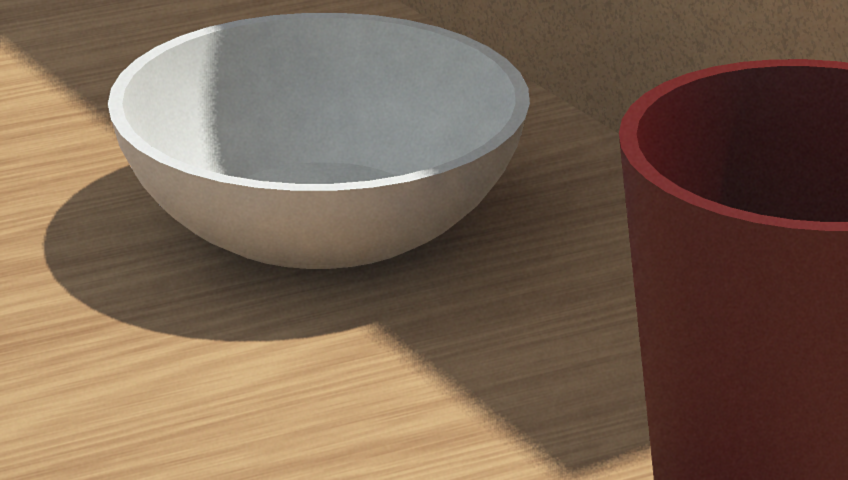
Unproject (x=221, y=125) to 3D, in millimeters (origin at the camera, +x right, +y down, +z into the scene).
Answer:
(-45, -26, 635)

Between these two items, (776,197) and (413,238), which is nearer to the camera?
(776,197)

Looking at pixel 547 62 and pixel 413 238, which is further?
pixel 547 62

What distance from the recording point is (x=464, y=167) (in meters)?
0.576

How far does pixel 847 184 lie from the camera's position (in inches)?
20.05

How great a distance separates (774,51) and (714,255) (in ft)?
0.503

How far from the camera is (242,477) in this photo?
52.9cm

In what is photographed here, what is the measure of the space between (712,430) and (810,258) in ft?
0.138

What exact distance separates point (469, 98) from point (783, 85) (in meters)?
0.135

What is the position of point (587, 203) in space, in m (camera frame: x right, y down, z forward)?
(0.036, -0.008, 0.629)

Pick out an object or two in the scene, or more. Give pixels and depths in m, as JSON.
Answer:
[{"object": "bowl", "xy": [319, 131], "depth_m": 0.641}]

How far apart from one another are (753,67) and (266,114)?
167 mm

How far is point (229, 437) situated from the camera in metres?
0.542

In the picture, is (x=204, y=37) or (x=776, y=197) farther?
(x=204, y=37)

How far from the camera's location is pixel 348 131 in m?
0.641

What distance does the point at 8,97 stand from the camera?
0.677 m

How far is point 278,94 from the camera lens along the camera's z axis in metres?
0.642

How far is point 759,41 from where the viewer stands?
606 millimetres
